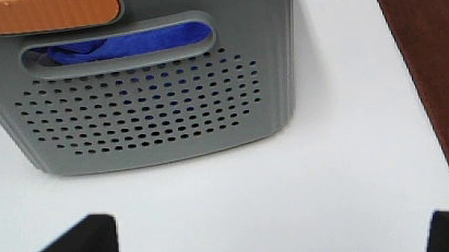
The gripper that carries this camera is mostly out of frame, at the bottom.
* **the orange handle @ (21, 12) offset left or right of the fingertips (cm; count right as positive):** -14
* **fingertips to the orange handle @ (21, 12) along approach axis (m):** 0.21
